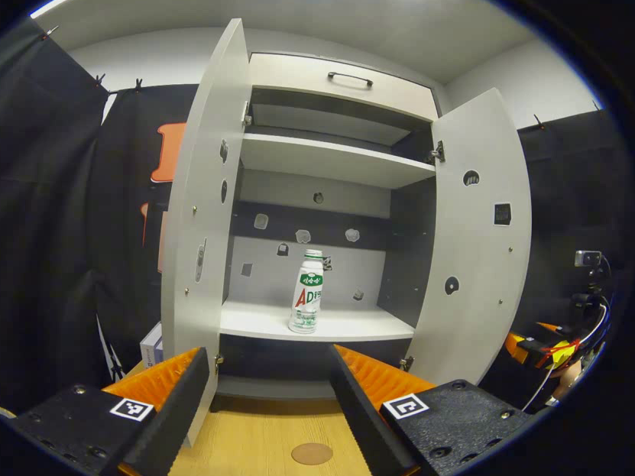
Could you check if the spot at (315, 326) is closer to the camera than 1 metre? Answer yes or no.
Yes
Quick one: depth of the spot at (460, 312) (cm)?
Somewhere near 39.4 centimetres.
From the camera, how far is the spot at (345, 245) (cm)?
77.1 centimetres from the camera.
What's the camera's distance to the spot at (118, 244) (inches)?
Roughly 27.9 inches.
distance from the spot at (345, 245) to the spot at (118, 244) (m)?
roughly 0.843 metres
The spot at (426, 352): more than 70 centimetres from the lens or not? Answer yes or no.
No
